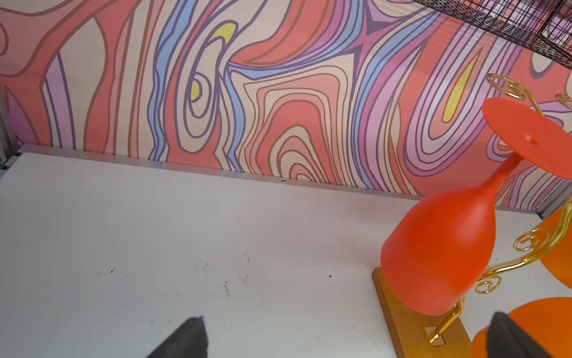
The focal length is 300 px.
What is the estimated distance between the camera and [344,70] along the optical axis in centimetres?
51.5

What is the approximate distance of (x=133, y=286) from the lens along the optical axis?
421 mm

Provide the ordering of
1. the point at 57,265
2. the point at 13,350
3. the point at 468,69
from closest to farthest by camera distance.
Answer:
the point at 13,350 → the point at 57,265 → the point at 468,69

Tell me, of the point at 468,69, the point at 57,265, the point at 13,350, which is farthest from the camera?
the point at 468,69

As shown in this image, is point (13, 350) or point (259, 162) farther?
point (259, 162)

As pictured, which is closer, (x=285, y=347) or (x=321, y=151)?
(x=285, y=347)

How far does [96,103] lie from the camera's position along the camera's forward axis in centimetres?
53.4

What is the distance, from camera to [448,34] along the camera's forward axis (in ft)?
1.57

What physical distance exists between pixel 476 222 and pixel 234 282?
0.33 metres

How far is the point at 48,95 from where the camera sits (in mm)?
521

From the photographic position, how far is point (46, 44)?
0.48m

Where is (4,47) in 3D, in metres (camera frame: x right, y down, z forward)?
(-0.371, -0.168, 0.477)

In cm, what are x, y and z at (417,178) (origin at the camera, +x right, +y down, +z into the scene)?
(31.5, -0.1, 67.5)

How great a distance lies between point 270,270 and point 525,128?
1.228ft

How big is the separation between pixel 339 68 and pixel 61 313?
1.561 ft

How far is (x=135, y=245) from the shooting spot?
45.9 centimetres

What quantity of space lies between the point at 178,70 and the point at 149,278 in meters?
0.29

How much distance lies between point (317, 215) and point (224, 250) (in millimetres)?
176

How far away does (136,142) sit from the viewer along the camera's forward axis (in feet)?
1.90

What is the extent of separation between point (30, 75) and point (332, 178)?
0.51 metres

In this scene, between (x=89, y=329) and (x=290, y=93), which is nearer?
(x=89, y=329)

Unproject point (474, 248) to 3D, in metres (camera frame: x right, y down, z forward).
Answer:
(0.150, 0.052, 0.221)

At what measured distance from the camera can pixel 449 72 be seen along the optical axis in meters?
0.52
